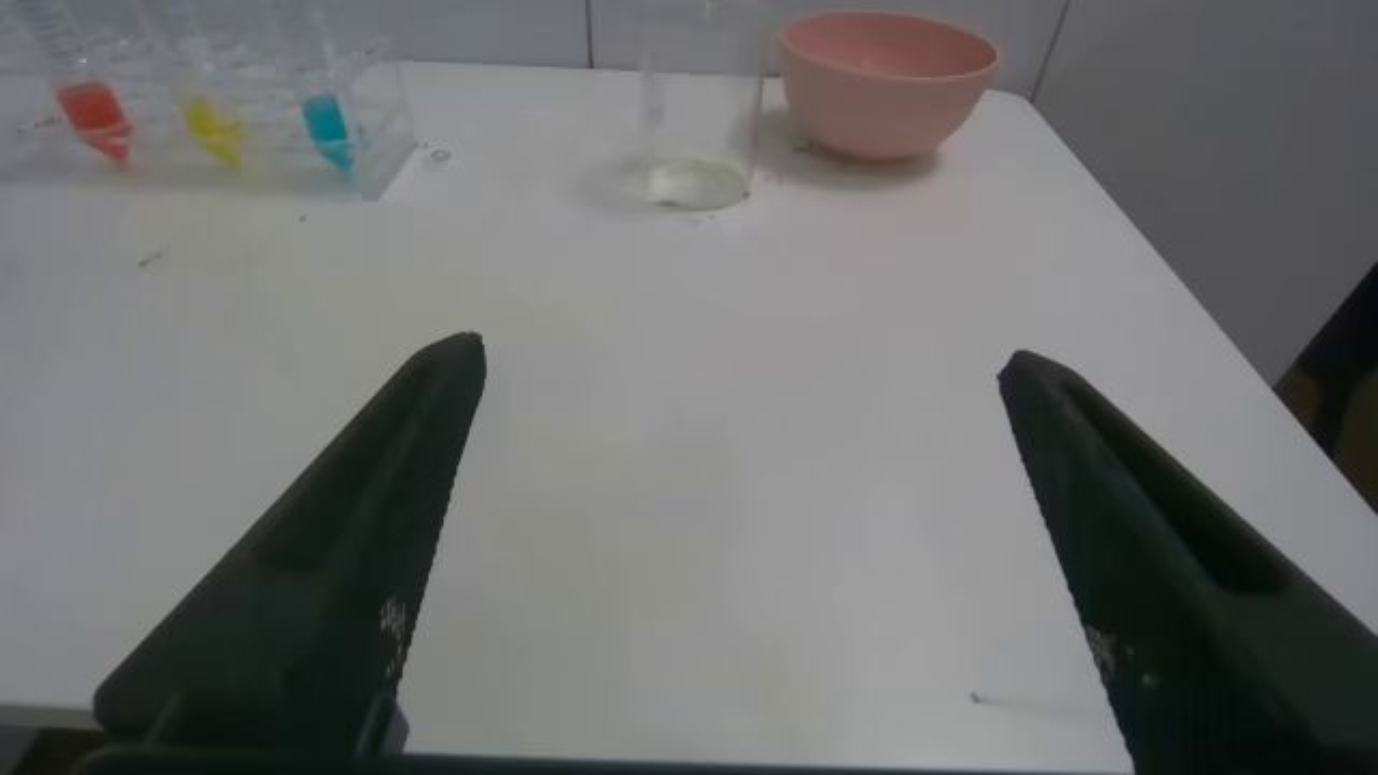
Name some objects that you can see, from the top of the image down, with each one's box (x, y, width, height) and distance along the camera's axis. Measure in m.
clear glass cup: [639, 0, 128, 209]; 0.400 m
tube with yellow liquid: [136, 0, 109, 170]; 0.403 m
tube with red liquid: [11, 0, 122, 164]; 0.418 m
tube with blue liquid: [263, 0, 92, 172]; 0.392 m
pink bowl: [779, 11, 220, 150]; 0.427 m

